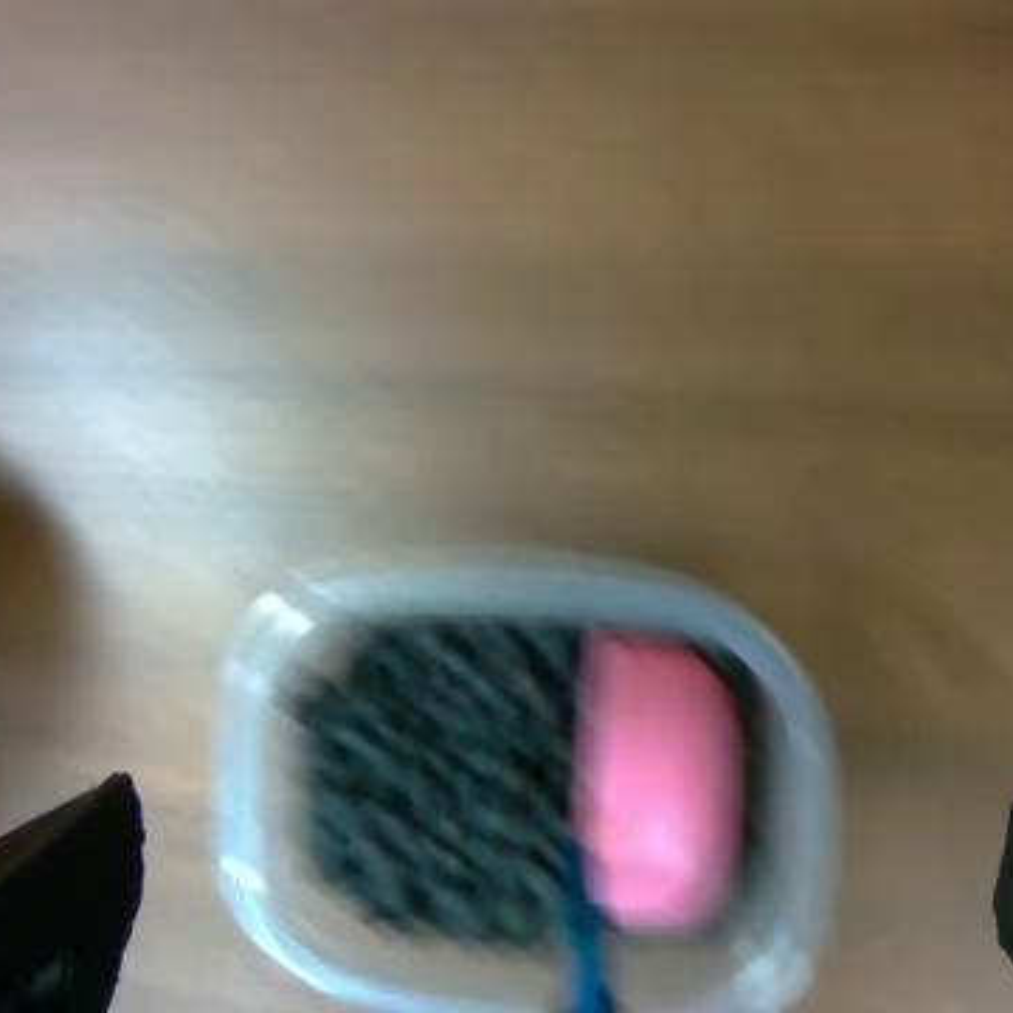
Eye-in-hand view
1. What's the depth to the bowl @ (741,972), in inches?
9.1
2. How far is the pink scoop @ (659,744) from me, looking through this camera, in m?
0.219
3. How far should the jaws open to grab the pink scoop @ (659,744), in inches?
1.6
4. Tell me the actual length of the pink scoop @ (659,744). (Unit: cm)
7.0
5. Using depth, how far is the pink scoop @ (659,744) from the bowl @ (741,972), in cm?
6.6
